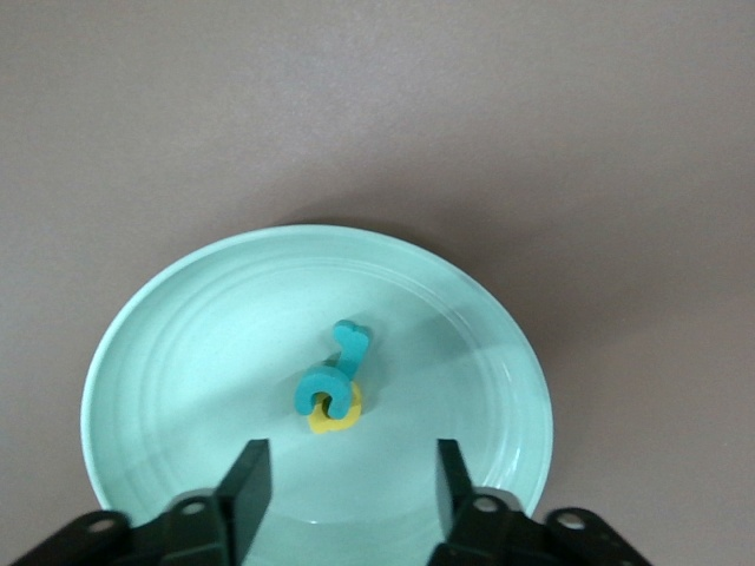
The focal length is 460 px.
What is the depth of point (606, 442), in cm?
22.5
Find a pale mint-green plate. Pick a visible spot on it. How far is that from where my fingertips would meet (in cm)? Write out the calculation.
Where the fingertips would meet: pixel (352, 461), depth: about 16.4 cm
Pale mint-green plate: pixel (201, 362), depth: about 19.5 cm
Forward = object depth - fingertip depth = 19.5 - 16.4 = 3.1 cm
Right of the fingertips: about -6.7 cm
Down from the fingertips: about -3.0 cm
Straight-line distance = sqrt(forward^2 + right^2 + down^2) = sqrt(3.1^2 + (-6.7)^2 + (-3.0)^2) = 8.0 cm
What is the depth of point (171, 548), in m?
0.091
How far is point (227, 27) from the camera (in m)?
0.170
